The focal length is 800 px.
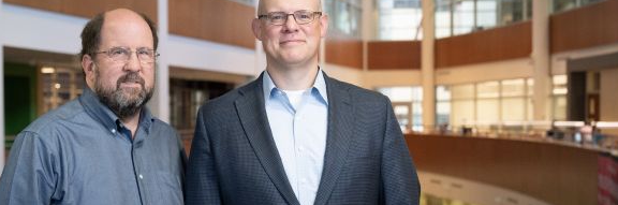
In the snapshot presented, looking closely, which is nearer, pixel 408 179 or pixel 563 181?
pixel 408 179

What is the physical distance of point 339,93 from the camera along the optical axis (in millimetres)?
3002

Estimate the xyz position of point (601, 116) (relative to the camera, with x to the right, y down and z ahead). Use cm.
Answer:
(839, 40, 2322)

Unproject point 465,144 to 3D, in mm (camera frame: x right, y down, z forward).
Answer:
(4591, 1231, 23735)

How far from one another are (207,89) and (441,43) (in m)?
10.9

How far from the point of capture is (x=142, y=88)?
3095 millimetres

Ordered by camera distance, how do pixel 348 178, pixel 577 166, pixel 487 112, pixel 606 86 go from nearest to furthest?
pixel 348 178
pixel 577 166
pixel 606 86
pixel 487 112

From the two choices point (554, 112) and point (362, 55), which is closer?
point (554, 112)

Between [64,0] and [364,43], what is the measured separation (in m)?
21.9

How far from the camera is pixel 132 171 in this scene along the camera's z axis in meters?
3.04

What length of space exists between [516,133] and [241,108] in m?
21.1

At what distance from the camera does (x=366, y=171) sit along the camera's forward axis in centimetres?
291

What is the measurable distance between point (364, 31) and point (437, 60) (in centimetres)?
372

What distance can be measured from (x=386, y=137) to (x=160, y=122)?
101cm

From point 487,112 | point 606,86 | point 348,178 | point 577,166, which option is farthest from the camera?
point 487,112

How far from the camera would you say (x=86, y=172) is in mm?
2937

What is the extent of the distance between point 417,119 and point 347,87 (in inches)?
1327

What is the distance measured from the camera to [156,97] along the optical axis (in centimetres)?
1884

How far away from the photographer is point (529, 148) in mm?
19417

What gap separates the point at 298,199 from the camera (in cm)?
288

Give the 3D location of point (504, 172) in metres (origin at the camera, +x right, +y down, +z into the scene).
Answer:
(5.11, 1.82, 21.09)

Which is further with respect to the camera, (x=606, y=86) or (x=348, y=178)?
(x=606, y=86)

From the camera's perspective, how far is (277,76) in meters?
2.97
